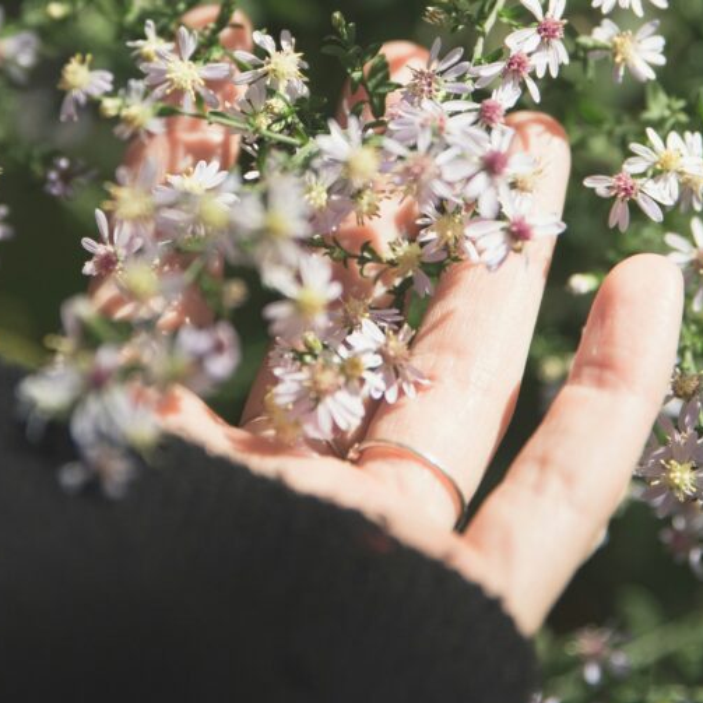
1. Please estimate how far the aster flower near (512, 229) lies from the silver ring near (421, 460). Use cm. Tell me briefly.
Looks like 4.2 cm.
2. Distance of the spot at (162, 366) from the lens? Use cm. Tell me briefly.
It's about 22.4 cm away.
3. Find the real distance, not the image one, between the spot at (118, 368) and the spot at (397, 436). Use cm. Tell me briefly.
Roughly 6.6 cm in a straight line.
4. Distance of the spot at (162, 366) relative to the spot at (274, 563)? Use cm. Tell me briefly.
~3.6 cm
